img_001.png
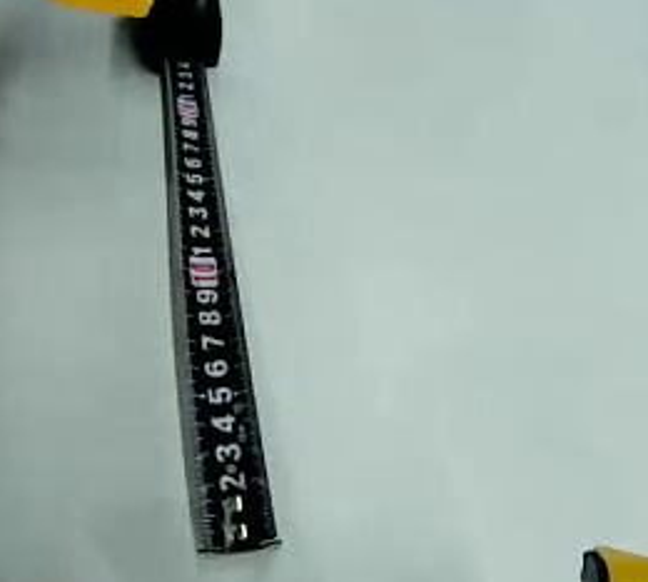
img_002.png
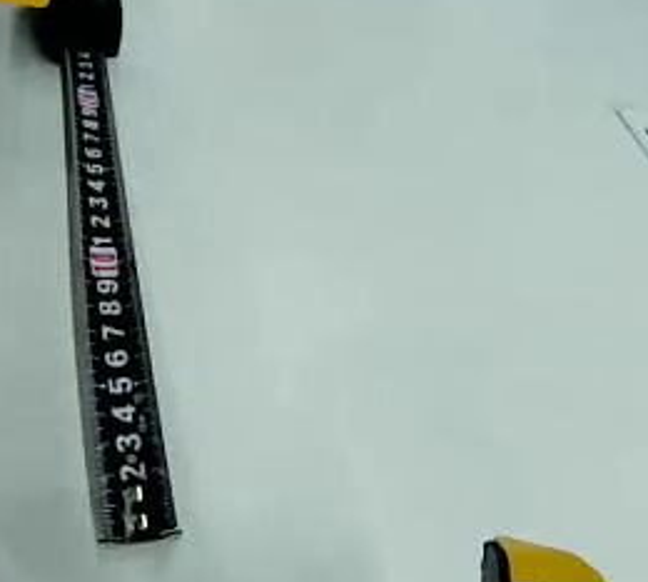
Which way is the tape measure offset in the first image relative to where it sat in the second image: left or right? right
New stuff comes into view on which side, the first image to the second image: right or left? right
